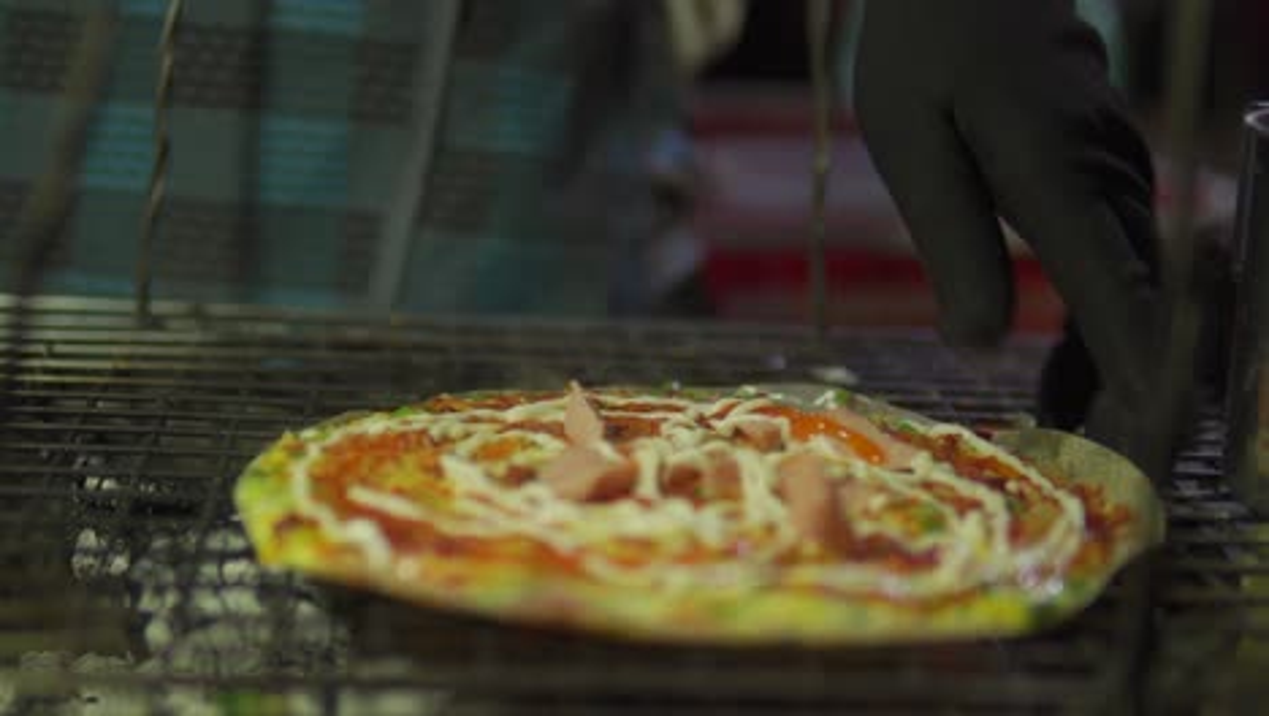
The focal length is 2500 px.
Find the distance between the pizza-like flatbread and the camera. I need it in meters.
0.555m
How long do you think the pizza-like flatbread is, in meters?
0.205m
